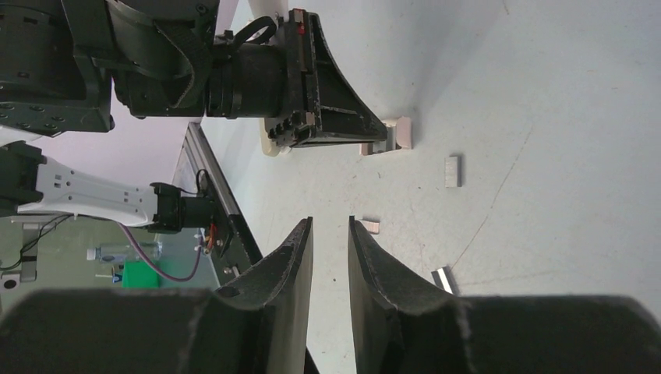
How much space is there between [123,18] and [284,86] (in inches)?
4.40

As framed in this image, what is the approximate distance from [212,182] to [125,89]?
19.66 inches

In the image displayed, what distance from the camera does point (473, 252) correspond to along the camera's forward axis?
0.274 meters

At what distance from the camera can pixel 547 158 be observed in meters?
0.238

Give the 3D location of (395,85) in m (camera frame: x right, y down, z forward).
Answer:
(0.065, -0.106, 0.350)

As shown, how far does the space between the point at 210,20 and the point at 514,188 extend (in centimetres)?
23.4

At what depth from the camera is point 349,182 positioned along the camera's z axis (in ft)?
1.291

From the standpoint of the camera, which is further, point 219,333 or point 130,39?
point 130,39

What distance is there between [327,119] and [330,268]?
8.02 inches

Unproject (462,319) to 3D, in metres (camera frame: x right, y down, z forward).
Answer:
(0.012, 0.013, 0.032)

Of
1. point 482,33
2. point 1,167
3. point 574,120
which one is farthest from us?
point 1,167

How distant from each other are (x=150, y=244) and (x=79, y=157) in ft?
1.033

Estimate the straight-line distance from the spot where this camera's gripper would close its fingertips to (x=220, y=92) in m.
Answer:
0.144

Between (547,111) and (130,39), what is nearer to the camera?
(130,39)

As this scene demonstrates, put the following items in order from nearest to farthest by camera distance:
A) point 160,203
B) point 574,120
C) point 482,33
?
point 574,120 < point 482,33 < point 160,203

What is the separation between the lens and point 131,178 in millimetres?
884

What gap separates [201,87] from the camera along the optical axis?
0.221 m

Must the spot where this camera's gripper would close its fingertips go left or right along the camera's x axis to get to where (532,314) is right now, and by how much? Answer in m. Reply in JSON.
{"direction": "right", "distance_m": 0.021}

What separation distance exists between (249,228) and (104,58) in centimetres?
44.3

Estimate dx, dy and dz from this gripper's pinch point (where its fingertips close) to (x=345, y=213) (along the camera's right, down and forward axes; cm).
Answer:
(1.6, 1.4, 24.5)

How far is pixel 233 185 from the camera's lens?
2.112 feet

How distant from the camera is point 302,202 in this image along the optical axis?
46.5 cm

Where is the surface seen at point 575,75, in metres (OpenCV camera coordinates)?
(0.166, -0.076, 0.228)

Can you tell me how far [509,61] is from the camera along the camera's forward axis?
0.262m

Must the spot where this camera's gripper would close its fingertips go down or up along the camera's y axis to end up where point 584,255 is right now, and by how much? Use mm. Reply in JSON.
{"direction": "down", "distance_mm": 27}

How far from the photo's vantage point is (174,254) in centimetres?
87.2

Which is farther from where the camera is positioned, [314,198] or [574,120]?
[314,198]
